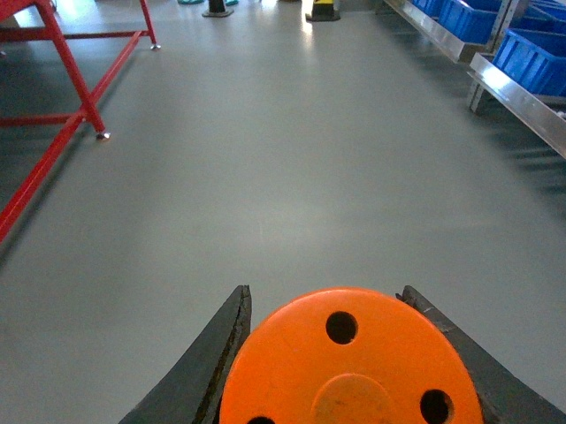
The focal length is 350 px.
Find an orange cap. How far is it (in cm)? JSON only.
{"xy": [342, 355], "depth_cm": 6.3}
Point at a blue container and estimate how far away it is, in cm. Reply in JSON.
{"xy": [531, 56], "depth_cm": 151.9}
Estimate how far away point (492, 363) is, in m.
0.067
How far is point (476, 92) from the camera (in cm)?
212.2
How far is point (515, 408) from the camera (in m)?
0.062
